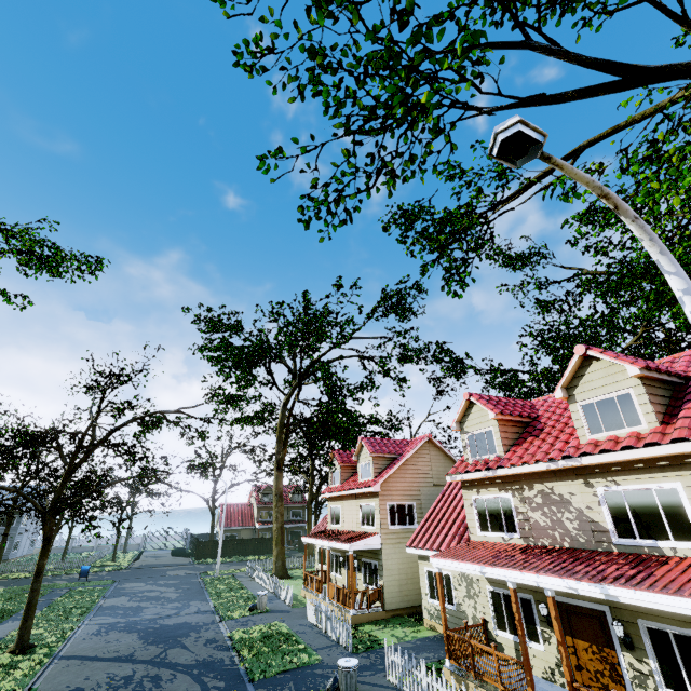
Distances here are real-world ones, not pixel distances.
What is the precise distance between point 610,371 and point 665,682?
730 centimetres

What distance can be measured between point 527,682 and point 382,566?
422 inches

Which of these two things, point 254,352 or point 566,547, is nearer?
point 566,547

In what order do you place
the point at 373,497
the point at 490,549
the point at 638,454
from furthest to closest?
the point at 373,497, the point at 490,549, the point at 638,454

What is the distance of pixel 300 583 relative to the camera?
1075 inches

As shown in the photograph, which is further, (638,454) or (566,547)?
(566,547)

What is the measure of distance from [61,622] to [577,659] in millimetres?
25133

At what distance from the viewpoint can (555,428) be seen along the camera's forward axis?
41.0 ft

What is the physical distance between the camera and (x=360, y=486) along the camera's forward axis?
70.9 ft

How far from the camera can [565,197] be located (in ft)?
23.6

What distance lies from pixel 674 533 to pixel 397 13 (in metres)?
11.8

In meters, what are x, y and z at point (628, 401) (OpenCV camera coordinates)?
(7.81, 1.53, 9.52)

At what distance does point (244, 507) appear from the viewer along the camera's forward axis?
56.9m

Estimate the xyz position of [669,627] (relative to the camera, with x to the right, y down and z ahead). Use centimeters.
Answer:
(751, 653, 800)

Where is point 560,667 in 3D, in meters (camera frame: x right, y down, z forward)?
(6.21, 9.29, 9.96)

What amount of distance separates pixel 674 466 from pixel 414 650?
38.9 ft

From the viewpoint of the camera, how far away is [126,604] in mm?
23234

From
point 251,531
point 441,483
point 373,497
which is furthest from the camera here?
point 251,531

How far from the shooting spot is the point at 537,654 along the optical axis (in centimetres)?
1061

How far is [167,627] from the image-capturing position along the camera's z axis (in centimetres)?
1806

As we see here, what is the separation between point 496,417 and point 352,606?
41.1 ft

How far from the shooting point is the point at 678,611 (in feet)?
21.3

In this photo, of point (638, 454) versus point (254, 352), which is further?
point (254, 352)
